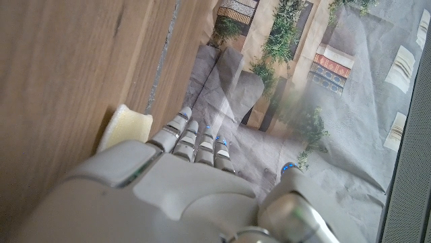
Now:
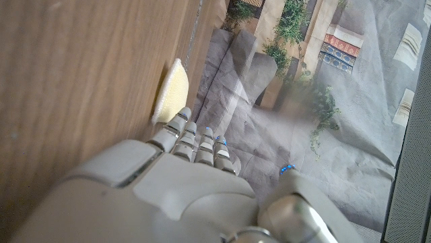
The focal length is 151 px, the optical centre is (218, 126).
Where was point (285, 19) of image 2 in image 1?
[274, 37]
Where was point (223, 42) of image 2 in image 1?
[209, 59]
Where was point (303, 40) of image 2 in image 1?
[292, 59]
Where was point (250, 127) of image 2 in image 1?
[235, 147]
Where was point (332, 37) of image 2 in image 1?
[322, 57]
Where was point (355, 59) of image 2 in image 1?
[345, 80]
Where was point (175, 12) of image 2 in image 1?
[119, 52]
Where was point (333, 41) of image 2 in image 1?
[322, 61]
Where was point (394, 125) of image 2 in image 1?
[385, 149]
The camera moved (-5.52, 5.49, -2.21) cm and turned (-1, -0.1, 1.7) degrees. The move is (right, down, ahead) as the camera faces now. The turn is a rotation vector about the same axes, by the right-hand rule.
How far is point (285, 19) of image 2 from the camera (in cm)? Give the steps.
In image 1: (274, 37)
Lens distortion: small, but non-square pixels can throw off triangulation
Depth ≈ 55.1 cm
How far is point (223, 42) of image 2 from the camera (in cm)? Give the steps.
In image 1: (209, 59)
Lens distortion: small, but non-square pixels can throw off triangulation
Depth ≈ 55.6 cm
